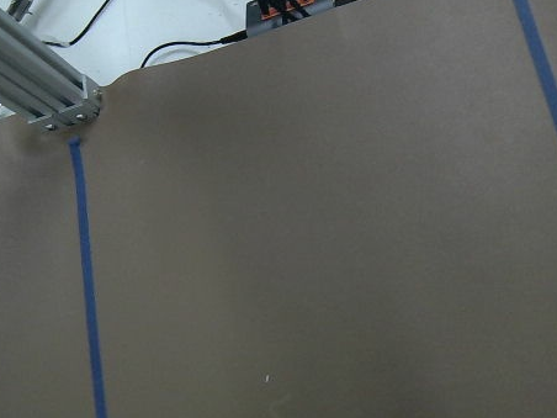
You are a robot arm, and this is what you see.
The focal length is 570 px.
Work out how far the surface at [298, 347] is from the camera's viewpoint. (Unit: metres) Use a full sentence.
The range from the camera to the surface at [298, 347] is 0.421 metres.
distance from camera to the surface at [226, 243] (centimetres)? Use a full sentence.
Measured from the camera, the surface at [226, 243] is 46.3 centimetres away.
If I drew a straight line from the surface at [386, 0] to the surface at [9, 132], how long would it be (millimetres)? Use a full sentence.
Going straight from the surface at [386, 0] to the surface at [9, 132] covers 377 millimetres.
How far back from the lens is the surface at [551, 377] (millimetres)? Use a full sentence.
The surface at [551, 377] has a depth from the camera of 368 millimetres.
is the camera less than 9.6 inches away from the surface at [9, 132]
no
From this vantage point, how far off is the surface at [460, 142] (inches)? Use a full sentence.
From the viewpoint of this photo, the surface at [460, 142] is 17.0 inches away.
